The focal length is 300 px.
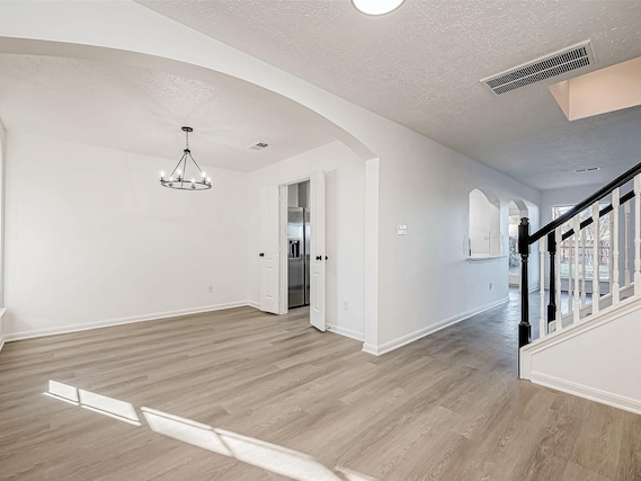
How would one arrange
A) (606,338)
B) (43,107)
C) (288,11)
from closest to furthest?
(288,11)
(606,338)
(43,107)

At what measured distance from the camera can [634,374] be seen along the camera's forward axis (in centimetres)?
228

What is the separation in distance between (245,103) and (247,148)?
1501mm

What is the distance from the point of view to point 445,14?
6.09 ft

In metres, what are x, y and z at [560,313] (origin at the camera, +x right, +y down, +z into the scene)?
(2.04, 0.62, 2.63)

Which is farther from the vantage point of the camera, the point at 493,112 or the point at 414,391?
the point at 493,112

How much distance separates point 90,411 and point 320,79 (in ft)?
10.5

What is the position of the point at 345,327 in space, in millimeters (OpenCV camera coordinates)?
(334, 1185, 4126)

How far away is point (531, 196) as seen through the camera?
762 centimetres

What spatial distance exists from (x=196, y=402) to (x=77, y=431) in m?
0.75

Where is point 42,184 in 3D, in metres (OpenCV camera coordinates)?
(-3.77, -0.76, 3.96)

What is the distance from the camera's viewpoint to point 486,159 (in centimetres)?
511

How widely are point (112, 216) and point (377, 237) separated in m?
3.99

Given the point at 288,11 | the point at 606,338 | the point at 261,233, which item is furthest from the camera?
the point at 261,233

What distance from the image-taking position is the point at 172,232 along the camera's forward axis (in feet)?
16.7

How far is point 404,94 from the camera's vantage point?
287 centimetres

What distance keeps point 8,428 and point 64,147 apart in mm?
3674

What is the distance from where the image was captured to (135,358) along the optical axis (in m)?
3.20

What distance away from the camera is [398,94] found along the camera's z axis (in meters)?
2.87

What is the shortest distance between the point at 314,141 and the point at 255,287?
3.08m

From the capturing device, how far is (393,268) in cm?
359

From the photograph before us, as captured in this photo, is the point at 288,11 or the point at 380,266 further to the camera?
the point at 380,266

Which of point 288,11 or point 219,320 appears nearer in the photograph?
point 288,11
